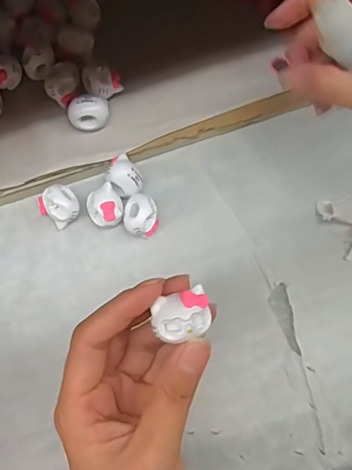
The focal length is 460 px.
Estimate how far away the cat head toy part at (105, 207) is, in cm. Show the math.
Edge pixels: (93, 190), (117, 225)
Actual span ≈ 2.6 cm
Apparent span = √((117 − 93)² + (225 − 190)²) = 42 px
Distance from the camera = focal length × actual span ÷ apparent span = 460 × 2.6 ÷ 42 = 28.5 cm
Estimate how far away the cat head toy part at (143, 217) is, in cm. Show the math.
Edge pixels: (141, 193), (141, 235)
Actual span ≈ 2.7 cm
Apparent span = 235 − 193 = 42 px
Distance from the camera = focal length × actual span ÷ apparent span = 460 × 2.7 ÷ 42 = 29.6 cm
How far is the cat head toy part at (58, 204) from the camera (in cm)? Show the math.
Edge pixels: (43, 191), (75, 219)
Actual span ≈ 2.7 cm
Apparent span = √((75 − 43)² + (219 − 191)²) = 43 px
Distance from the camera = focal length × actual span ÷ apparent span = 460 × 2.7 ÷ 43 = 28.9 cm
